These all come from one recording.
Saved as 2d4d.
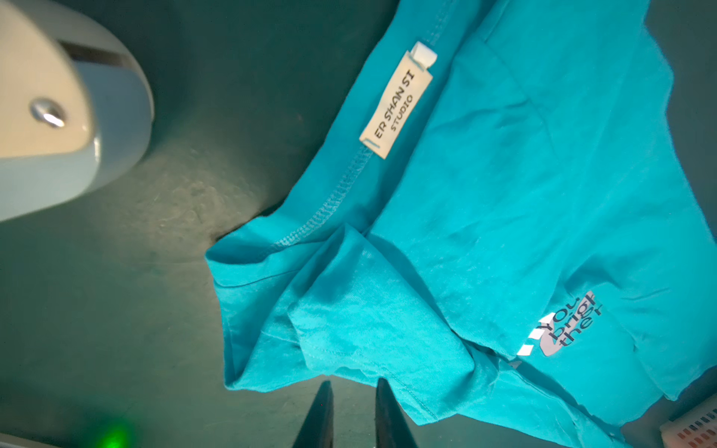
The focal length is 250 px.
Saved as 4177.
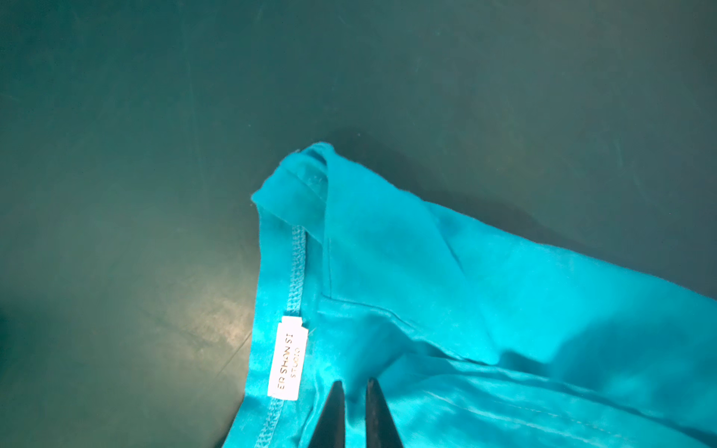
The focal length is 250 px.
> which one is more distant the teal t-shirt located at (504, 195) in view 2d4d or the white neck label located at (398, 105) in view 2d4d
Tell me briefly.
The teal t-shirt is deeper.
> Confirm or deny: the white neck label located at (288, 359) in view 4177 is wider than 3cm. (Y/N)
N
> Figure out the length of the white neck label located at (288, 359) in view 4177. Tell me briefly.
Somewhere around 4.6cm.
